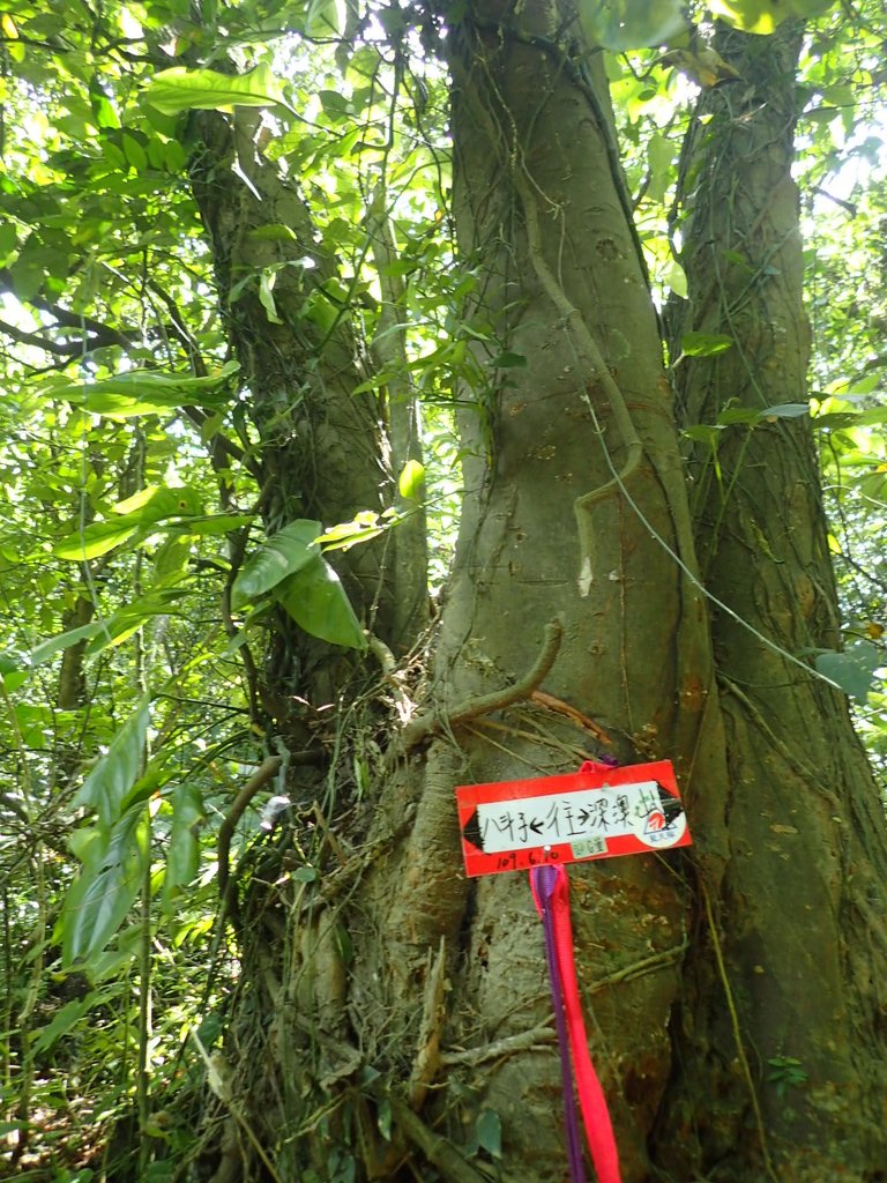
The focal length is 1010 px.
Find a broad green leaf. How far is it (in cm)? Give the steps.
Position in the image: (143, 393)
Edge pixels: (49, 395), (224, 391)
Size in pixels = √((224 - 49)² + (395 - 391)²) = 175 px
Physical size ≈ 21.9 cm
Distance from the camera = focal length × physical size / size in pixels = 1010 × 21.9 / 175 = 126.4 cm
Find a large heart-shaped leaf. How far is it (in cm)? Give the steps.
Position in the image: (117, 768)
Edge pixels: (96, 810), (149, 698)
Size in pixels = √((149 - 96)² + (810 - 698)²) = 124 px
Physical size ≈ 14.4 cm
Distance from the camera = focal length × physical size / size in pixels = 1010 × 14.4 / 124 = 117.3 cm
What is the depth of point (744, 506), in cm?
152.0
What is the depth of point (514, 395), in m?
1.356
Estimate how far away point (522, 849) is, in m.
1.106
